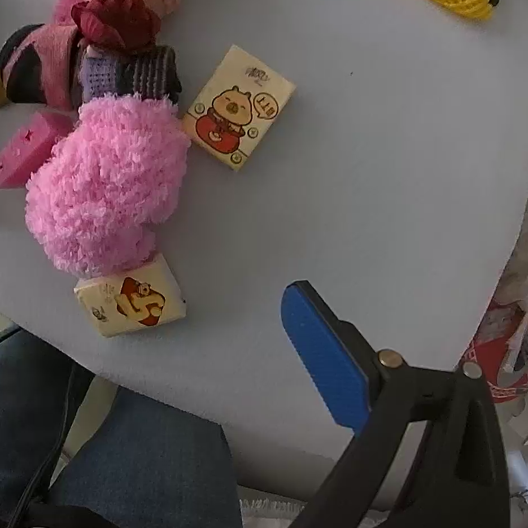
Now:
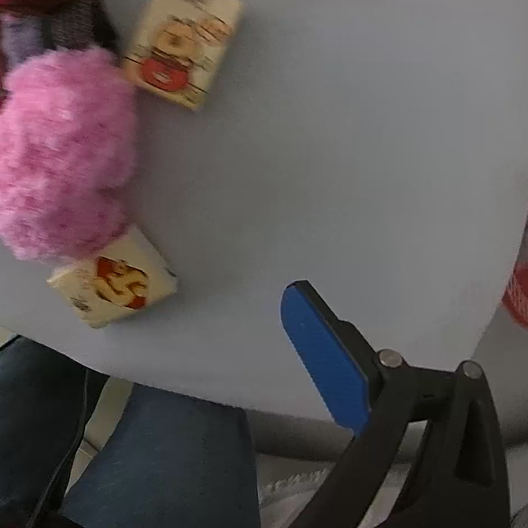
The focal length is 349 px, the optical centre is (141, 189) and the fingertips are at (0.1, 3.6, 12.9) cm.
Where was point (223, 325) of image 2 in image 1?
[219, 350]
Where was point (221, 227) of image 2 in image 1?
[235, 270]
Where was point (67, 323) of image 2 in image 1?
[79, 328]
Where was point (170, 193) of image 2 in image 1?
[197, 234]
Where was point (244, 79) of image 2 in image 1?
[280, 152]
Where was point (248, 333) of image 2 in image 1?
[240, 360]
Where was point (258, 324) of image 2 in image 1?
[250, 353]
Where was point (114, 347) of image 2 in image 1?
[118, 356]
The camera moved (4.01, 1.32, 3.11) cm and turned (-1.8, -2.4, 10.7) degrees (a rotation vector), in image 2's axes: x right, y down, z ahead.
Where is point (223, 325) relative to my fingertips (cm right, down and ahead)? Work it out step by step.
Same point in image 1: (219, 350)
Lens distortion: too large to triangulate
Estimated depth ~ 24.2 cm
Right of the camera ~ 6.2 cm
Down from the camera ~ 10.2 cm
Offset = (right, down, depth) - fingertips = (6.2, 10.2, 24.2) - (0.1, 3.6, 12.9) = (6.1, 6.6, 11.3) cm
Would closing now pinch that exact spot? no
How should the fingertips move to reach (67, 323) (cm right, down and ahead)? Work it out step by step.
Same point in image 1: (79, 328)
Lens distortion: noticeable, but triangulation still works here
Corrected for the turn = (79, 328) rotated by (1.8, 2.4, -10.7) degrees = (120, 322)
Disparity in x = 120 - 67 = 53 px
Pixels from centre = 120 - 141 = -21 px
Depth = (focal length * move right - pixels from centre * move ahead) / disparity = (349 * 4.01 - (-21) * 3.11) / 53 = (1399.49 - (-65.31)) / 53 = 1464.8 / 53 = 27.6 cm
Right of the camera ~ -6.3 cm
Down from the camera ~ 11.4 cm
Offset = (right, down, depth) - fingertips = (-6.3, 11.4, 27.6) - (0.1, 3.6, 12.9) = (-6.4, 7.8, 14.7) cm
Would closing now pinch that exact spot? no
